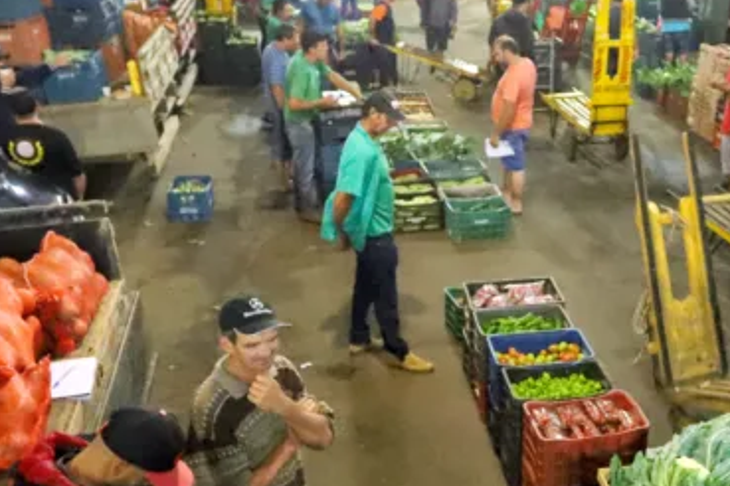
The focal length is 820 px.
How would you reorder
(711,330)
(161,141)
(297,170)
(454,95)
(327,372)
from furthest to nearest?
1. (454,95)
2. (161,141)
3. (297,170)
4. (327,372)
5. (711,330)

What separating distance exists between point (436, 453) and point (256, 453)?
2697mm

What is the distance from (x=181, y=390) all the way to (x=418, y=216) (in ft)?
12.2

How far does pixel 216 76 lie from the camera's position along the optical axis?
17151 mm

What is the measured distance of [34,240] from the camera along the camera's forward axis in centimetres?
617

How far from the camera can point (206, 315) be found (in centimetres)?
808

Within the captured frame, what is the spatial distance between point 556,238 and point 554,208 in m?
0.95

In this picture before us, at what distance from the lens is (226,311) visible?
3198mm

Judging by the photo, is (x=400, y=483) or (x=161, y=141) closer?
(x=400, y=483)

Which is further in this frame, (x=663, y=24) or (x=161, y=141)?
(x=663, y=24)

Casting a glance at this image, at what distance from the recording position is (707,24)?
55.7 feet

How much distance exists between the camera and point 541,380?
530cm

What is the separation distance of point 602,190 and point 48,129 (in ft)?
21.3

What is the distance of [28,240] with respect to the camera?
616 centimetres

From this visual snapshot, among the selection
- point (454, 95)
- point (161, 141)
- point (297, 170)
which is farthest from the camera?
point (454, 95)

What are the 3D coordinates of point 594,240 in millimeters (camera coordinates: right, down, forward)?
(2697, -35, 9252)

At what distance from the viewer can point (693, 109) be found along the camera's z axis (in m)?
12.8

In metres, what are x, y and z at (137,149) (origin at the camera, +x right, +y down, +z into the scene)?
(-2.71, -1.13, 11.09)

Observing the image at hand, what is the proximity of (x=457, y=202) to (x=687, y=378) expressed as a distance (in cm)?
456

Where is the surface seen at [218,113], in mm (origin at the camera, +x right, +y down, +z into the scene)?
(-2400, -2212, 15248)

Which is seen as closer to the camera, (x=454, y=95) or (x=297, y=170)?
(x=297, y=170)

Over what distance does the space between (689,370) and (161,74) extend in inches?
387

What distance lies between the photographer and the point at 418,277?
8.59 m
